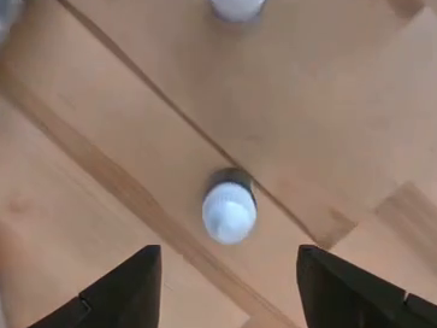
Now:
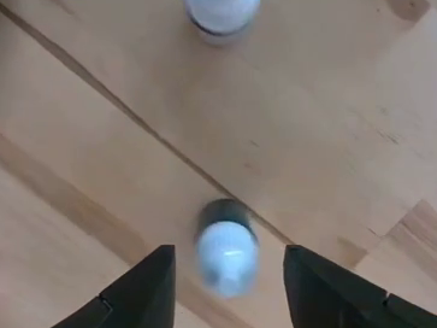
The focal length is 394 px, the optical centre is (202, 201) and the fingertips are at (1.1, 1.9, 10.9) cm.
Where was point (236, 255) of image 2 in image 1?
[237, 209]
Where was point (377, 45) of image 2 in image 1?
[374, 38]
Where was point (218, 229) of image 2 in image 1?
[223, 189]
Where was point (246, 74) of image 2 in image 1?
[255, 58]
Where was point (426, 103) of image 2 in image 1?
[416, 93]
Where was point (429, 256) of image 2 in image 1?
[413, 232]
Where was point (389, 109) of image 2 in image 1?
[382, 97]
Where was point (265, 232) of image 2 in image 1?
[265, 199]
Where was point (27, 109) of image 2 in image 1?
[64, 77]
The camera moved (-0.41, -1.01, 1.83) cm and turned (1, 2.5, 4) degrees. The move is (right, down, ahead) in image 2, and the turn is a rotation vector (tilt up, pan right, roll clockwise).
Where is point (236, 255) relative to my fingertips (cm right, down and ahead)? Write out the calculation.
Same point in image 1: (237, 209)
Lens distortion: small
With the camera's turn undone = (237, 209) rotated by (-1, -2.5, -4) degrees = (220, 214)
Shift in y = 214 - 255 = -41 px
Pixels from centre = 214 - 201 = 13 px
Depth = (focal length * move down - pixels from centre * move ahead) / shift = (394 * (-1.01) - 13 * 1.83) / (-41) = (-397.94 - 23.79) / (-41) = -421.73 / (-41) = 10.3 cm
Right of the camera = (x - centre x) * depth / focal length = (236 - 202) * 10.3 / 394 = 0.9 cm
Down from the camera = (y - centre y) * depth / focal length = (255 - 201) * 10.3 / 394 = 1.4 cm
Offset = (right, down, depth) - fingertips = (0.9, 1.4, 10.3) - (1.1, 1.9, 10.9) = (-0.2, -0.5, -0.6) cm
Between the fingers? yes
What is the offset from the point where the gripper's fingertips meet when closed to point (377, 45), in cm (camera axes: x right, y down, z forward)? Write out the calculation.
Same point in image 1: (374, 38)
Lens distortion: small
With the camera's turn undone = (374, 38) rotated by (-1, -2.5, -4) degrees = (342, 38)
Shift in x = 342 - 377 = -35 px
Pixels from centre = 342 - 202 = 140 px
Depth = (focal length * move right - pixels from centre * move ahead) / shift = (394 * (-0.41) - 140 * 1.83) / (-35) = (-161.54 - 256.2) / (-35) = -417.74 / (-35) = 11.9 cm
Right of the camera = (x - centre x) * depth / focal length = (377 - 202) * 11.9 / 394 = 5.3 cm
Down from the camera = (y - centre y) * depth / focal length = (45 - 201) * 11.9 / 394 = -4.7 cm
Offset = (right, down, depth) - fingertips = (5.3, -4.7, 11.9) - (1.1, 1.9, 10.9) = (4.2, -6.6, 1.0) cm
Between the fingers? no
